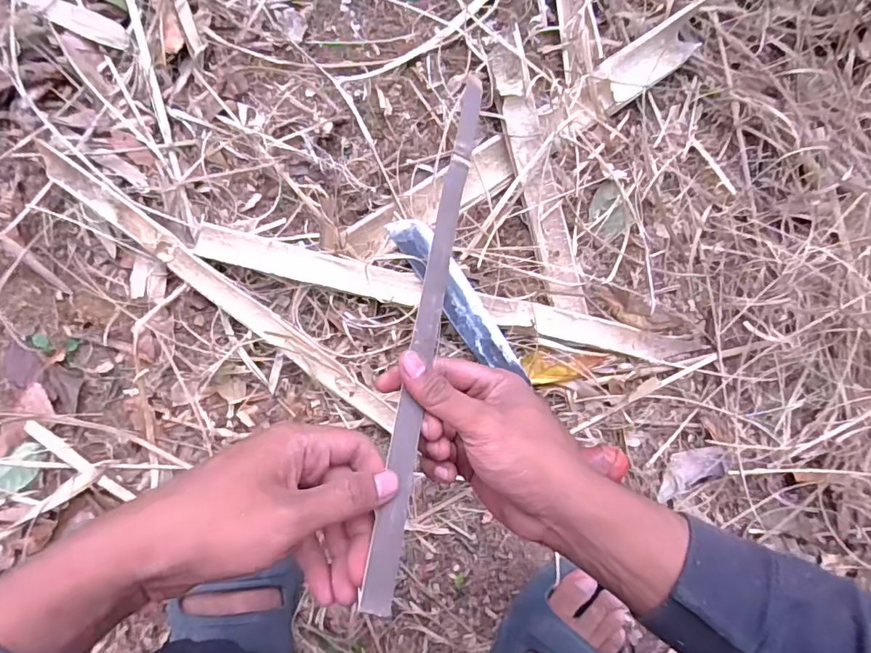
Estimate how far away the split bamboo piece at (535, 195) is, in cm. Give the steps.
Edge pixels: (503, 45), (569, 311)
Real size ≈ 29.0 cm
Size in pixels = √((569 − 503)² + (311 − 45)²) = 274 px
Focal length ≈ 500 px
Distance = focal length × real size / size in pixels = 500 × 29.0 / 274 = 52.9 cm
